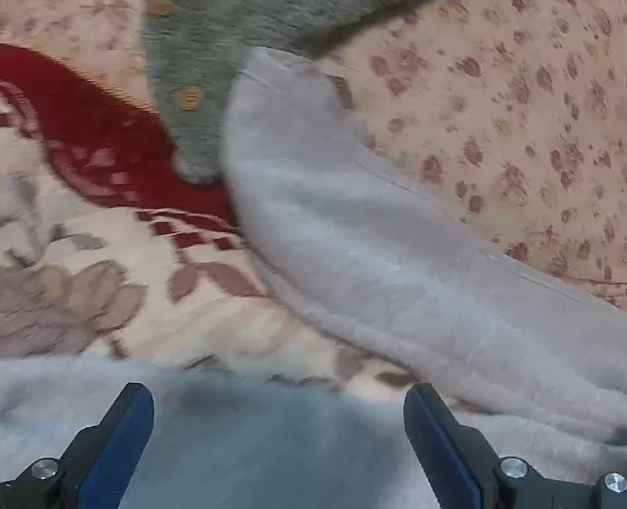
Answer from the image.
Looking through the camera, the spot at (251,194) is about 28.1 cm away.
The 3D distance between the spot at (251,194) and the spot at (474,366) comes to 20.6 cm.
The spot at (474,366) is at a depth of 25.6 cm.
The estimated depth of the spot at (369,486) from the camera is 17.0 cm.
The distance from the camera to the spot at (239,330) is 26.2 cm.
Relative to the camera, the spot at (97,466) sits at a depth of 6.6 cm.
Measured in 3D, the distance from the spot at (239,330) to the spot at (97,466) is 19.6 cm.
